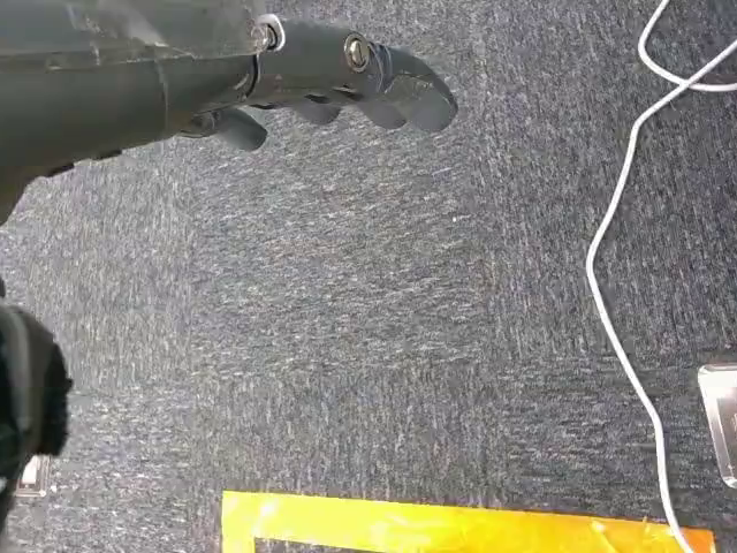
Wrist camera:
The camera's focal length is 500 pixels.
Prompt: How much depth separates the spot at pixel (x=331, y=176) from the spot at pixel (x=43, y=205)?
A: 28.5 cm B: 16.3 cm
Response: A

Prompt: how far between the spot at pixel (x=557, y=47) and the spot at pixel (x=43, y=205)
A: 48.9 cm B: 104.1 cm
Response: B

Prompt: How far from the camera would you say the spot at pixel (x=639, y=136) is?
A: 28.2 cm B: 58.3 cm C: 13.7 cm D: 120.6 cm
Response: B

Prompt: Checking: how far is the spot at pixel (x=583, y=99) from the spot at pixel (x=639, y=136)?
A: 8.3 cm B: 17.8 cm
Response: A

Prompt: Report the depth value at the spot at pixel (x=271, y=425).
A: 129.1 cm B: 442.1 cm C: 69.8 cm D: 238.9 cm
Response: C

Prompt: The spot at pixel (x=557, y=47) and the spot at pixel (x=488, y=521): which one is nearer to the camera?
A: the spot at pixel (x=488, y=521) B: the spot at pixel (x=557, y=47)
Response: A

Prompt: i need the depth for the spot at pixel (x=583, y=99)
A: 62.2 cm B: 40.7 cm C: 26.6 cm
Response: A

